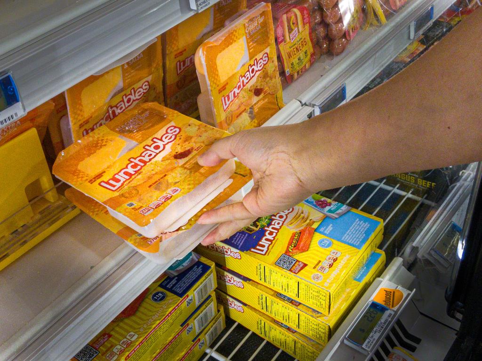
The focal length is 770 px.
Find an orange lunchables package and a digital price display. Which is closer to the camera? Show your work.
Orange lunchables package: pixel (146, 167), depth ≈ 74.8 cm
Digital price display: pixel (369, 325), depth ≈ 89.8 cm
Comparison: 74.8 < 89.8
Closer: orange lunchables package
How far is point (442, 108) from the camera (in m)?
0.653
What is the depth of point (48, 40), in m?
0.576
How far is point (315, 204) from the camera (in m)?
0.982
